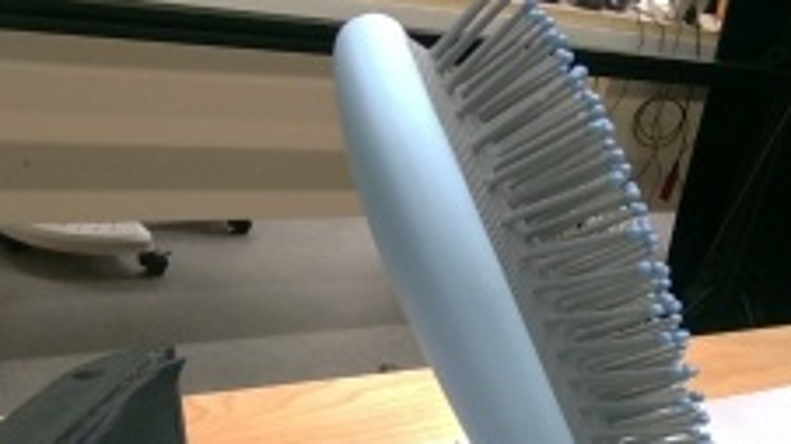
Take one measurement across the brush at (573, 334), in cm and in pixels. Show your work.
Actual span ≈ 3.9 cm
Edge pixels: (443, 385), (671, 297)
Span in the image = sqrt((671 - 443)^2 + (385 - 297)^2) = 244 px
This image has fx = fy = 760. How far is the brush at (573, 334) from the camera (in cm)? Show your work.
Distance from the camera = focal length * actual span / span in the image = 760 * 3.9 / 244 = 12.1 cm
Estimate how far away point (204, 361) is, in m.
1.498
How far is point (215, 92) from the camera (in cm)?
123.0
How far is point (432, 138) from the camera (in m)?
0.104
